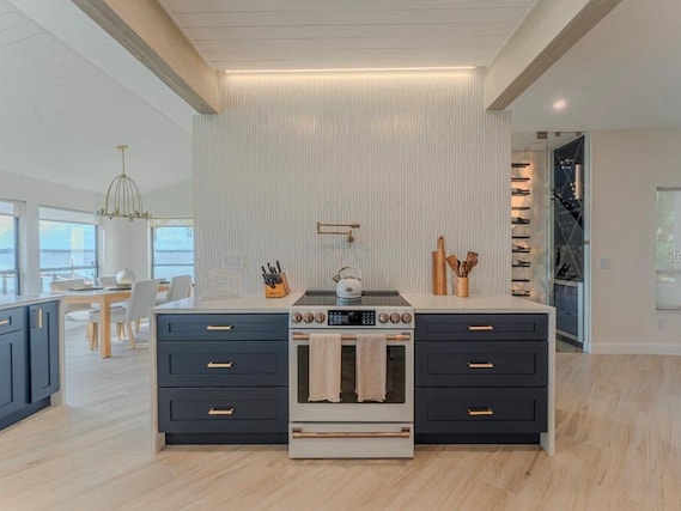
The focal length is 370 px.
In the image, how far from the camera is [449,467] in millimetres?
2028

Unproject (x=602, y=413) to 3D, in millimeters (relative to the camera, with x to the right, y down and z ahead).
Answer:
(1952, 1175, 2656)

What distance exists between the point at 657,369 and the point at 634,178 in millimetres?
2100

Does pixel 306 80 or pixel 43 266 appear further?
pixel 43 266

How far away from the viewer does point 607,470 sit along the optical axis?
6.46 feet

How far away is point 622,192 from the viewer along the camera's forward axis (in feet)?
13.5

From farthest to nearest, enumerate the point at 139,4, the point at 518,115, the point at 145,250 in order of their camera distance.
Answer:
the point at 145,250 > the point at 518,115 > the point at 139,4

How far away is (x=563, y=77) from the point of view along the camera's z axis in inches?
113

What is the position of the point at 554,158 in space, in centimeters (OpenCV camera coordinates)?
(277, -125, 463)

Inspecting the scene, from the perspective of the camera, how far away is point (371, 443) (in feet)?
6.93

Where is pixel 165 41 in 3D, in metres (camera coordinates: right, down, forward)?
(-0.97, -1.20, 2.07)

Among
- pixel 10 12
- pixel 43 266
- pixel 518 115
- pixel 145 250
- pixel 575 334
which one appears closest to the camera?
pixel 10 12

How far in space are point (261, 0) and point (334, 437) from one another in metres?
2.44

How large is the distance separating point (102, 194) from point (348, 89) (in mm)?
6165

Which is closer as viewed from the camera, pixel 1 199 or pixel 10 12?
pixel 10 12

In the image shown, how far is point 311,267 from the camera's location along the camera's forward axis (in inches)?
112

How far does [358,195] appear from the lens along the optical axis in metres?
2.82

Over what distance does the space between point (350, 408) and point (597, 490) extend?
4.34ft

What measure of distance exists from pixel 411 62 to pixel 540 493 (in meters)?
2.73

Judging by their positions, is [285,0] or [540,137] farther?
[540,137]

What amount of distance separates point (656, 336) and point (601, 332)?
2.01ft

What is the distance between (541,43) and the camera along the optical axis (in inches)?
75.9

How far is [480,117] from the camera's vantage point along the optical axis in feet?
9.05
